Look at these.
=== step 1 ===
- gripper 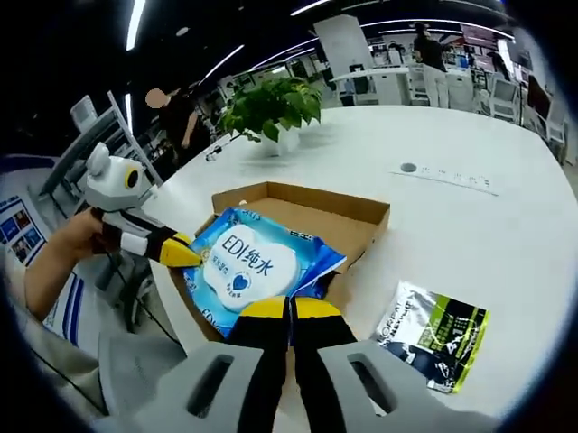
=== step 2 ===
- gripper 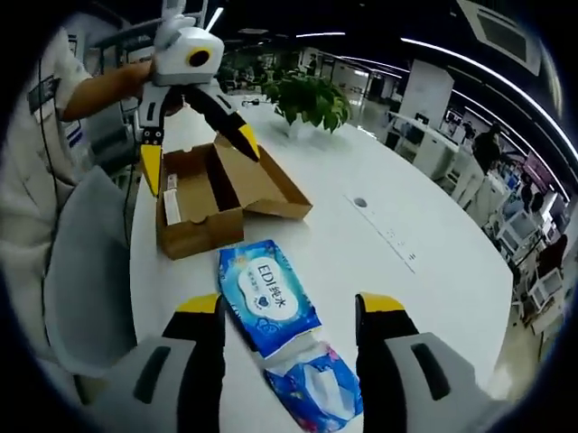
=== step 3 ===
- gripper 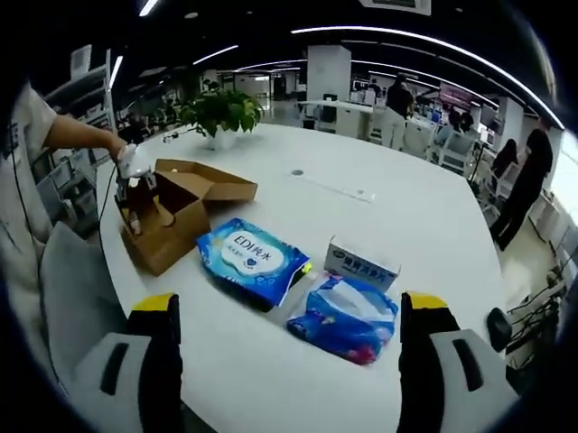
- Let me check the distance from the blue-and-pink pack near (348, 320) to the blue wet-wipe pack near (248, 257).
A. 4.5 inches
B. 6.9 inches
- B
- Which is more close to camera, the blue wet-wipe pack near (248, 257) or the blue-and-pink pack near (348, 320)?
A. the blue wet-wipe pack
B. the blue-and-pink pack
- B
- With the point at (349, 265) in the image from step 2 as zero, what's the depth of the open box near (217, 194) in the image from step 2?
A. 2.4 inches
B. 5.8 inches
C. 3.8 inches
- C
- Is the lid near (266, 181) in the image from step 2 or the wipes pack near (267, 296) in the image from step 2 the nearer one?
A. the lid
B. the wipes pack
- B
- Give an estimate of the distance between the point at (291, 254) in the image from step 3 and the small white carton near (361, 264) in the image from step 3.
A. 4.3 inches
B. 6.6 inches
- A
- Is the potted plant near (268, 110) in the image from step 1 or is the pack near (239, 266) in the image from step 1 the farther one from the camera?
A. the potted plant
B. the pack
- A
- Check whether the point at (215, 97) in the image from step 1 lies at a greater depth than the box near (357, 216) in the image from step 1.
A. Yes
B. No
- A
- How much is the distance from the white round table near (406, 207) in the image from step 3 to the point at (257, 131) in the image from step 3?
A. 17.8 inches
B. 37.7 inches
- B
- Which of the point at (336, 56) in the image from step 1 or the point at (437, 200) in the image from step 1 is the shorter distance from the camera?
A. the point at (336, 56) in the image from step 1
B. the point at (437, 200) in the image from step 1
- B
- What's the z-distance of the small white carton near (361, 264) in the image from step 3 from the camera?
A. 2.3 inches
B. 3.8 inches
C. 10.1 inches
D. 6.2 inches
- C
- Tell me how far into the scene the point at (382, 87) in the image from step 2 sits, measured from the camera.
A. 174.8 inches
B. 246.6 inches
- A
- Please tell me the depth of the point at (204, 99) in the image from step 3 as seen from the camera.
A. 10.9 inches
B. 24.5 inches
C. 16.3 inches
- B
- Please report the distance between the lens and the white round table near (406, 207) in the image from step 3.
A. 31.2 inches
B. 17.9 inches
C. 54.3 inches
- B
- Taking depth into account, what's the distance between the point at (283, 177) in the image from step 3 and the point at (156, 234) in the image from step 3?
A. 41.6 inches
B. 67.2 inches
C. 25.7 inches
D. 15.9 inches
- D
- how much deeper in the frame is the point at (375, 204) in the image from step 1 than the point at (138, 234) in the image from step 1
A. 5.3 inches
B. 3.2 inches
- A
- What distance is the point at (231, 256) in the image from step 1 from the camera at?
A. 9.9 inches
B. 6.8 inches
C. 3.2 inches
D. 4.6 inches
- B
